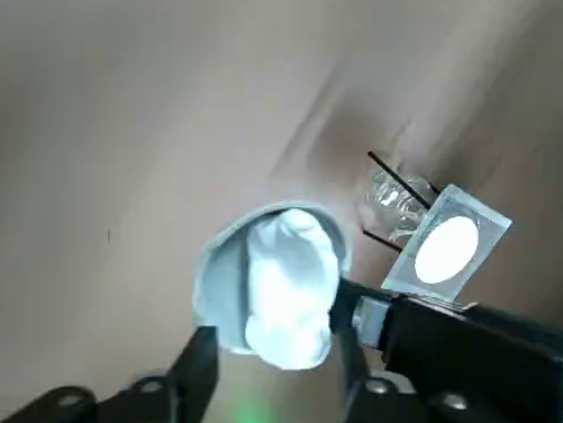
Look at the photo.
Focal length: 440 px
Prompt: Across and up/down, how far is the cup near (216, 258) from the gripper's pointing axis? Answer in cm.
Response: Left 2.9 centimetres, up 2.5 centimetres.

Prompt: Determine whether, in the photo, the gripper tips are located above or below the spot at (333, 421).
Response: Above.

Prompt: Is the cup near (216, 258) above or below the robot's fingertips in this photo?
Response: Above.

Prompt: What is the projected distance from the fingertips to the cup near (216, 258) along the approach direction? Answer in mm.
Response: 35 millimetres.

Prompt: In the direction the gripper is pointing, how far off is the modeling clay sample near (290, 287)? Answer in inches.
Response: 0.9 inches.

